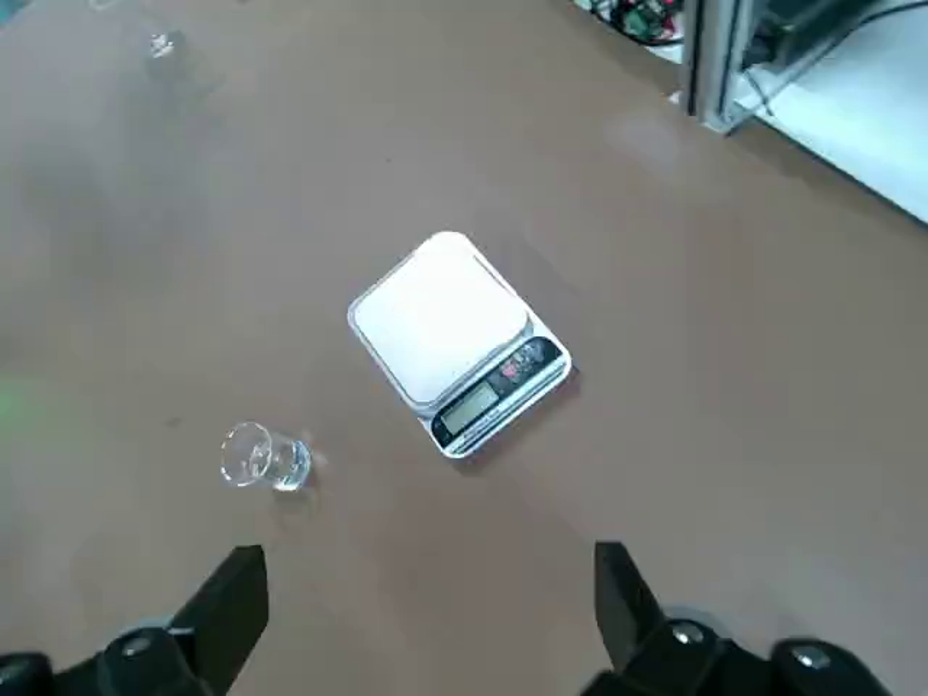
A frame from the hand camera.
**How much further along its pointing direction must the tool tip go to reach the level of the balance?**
approx. 377 millimeters

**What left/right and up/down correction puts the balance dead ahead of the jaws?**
right: 1 millimeter, up: 17 millimeters

